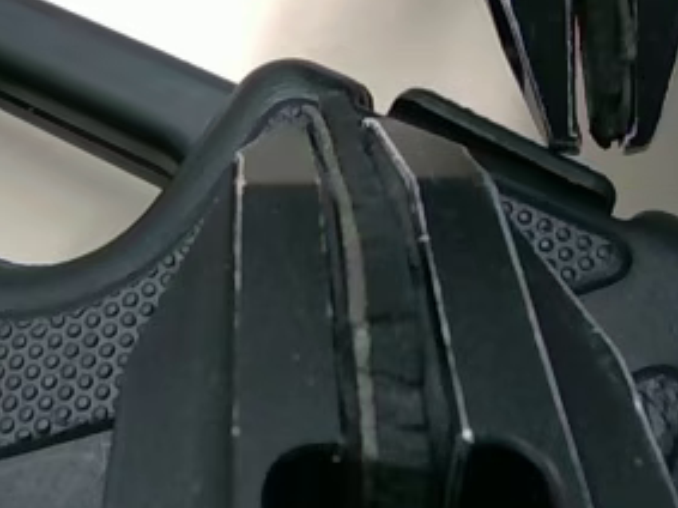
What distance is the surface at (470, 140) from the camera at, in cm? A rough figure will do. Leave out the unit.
11
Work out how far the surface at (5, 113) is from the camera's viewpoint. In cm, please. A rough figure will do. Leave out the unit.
16
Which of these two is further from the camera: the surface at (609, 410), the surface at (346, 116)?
surface at (346, 116)
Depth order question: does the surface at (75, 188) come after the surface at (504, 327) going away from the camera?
Yes
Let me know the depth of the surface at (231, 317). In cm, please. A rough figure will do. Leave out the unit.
7
